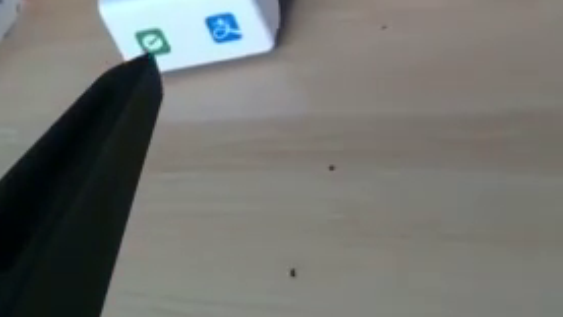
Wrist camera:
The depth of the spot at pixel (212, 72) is 404 mm.
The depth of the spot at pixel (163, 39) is 394 mm.
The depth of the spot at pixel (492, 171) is 271 mm.
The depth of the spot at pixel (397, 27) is 364 mm.
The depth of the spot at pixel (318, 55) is 374 mm.
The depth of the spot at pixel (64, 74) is 473 mm.
